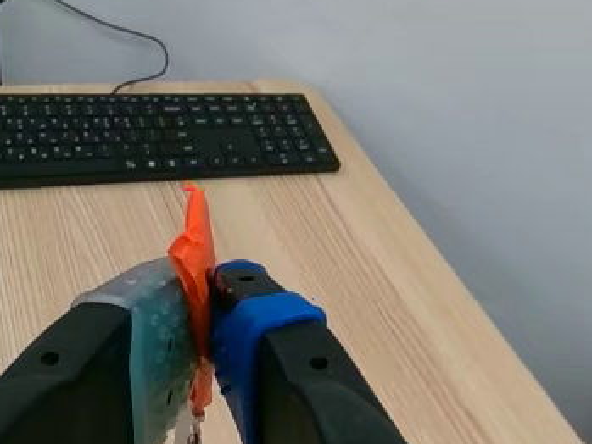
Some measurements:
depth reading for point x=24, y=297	47 cm.
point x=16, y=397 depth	8 cm.
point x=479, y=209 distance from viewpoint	81 cm.
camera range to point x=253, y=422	11 cm.
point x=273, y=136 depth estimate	67 cm.
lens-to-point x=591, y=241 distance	79 cm.
